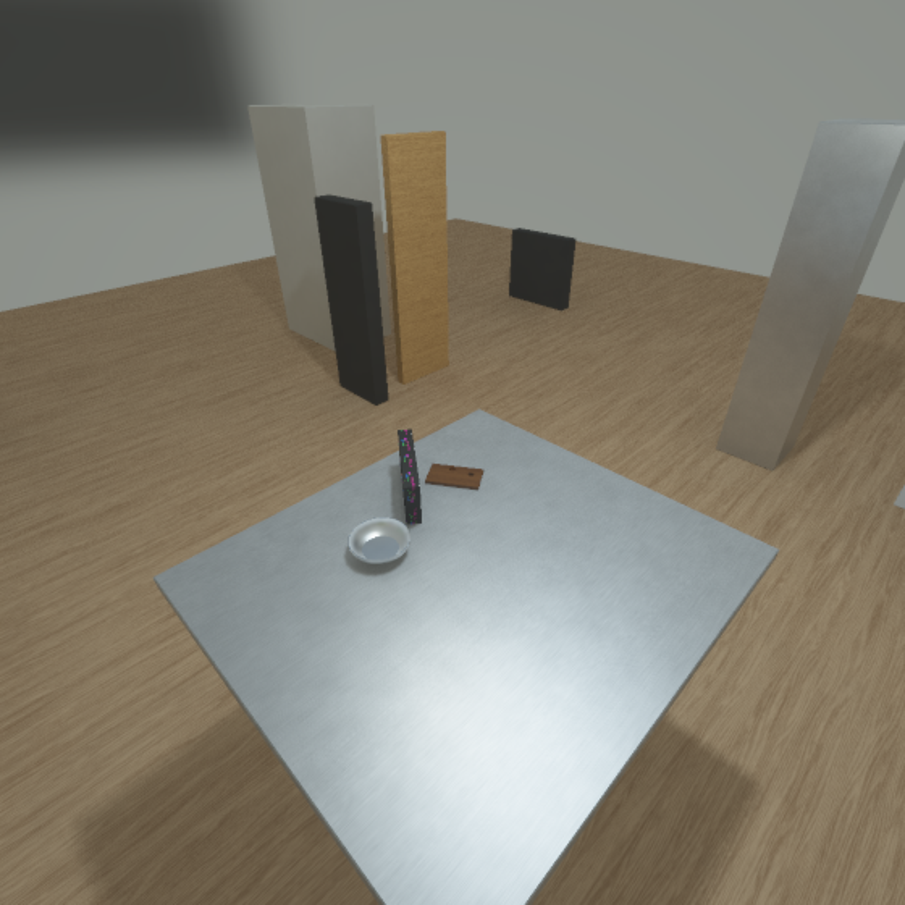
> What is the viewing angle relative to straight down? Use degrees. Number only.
56
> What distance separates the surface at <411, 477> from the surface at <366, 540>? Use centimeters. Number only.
14.7
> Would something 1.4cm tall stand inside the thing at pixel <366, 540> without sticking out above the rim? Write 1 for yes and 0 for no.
1
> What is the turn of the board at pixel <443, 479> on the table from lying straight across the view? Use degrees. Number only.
12
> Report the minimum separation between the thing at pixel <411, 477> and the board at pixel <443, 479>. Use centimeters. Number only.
1.8
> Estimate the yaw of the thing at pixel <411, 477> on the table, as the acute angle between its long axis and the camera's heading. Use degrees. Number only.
8
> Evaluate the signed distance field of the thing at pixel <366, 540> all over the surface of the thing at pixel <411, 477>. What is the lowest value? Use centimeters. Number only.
2.5
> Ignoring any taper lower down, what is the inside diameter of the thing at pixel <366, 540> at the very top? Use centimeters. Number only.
11.2
